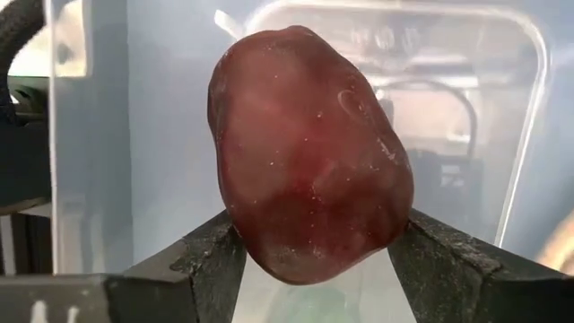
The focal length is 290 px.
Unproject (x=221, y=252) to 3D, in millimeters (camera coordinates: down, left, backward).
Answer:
(23, 17, -75)

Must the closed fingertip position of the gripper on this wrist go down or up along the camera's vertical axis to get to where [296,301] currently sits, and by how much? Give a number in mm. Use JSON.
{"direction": "down", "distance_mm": 44}

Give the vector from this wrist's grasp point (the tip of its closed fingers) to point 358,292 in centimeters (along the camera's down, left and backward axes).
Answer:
(3.7, -2.0, -1.7)

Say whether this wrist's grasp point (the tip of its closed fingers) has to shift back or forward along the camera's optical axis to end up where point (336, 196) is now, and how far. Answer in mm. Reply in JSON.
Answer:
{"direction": "back", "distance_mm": 36}

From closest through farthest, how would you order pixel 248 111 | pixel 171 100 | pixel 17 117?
pixel 248 111
pixel 17 117
pixel 171 100

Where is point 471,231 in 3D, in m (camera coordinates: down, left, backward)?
(0.027, -0.073, -0.116)

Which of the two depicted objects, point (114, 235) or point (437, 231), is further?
point (114, 235)

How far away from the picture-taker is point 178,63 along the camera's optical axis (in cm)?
12.4

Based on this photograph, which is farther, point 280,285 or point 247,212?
point 280,285

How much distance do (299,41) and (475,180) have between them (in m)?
0.09

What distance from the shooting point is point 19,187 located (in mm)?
99

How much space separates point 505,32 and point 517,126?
0.04 metres

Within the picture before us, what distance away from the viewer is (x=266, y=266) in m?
0.08

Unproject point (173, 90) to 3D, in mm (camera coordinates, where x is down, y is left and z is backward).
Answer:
(-32, 50, -126)

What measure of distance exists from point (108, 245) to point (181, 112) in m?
0.07

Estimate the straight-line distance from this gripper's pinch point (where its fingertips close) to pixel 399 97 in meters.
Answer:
0.06

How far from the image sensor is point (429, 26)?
10.9 centimetres

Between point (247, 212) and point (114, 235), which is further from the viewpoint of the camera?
point (114, 235)

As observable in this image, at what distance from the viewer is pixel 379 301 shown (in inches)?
4.93

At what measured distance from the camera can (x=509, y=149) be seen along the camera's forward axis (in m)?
0.11

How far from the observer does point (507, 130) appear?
4.29 inches

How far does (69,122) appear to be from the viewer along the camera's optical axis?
11.4 centimetres

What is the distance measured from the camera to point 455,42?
10.8 cm

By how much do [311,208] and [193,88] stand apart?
0.265ft

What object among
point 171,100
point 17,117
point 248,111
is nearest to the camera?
point 248,111

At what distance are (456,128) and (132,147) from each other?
140 millimetres
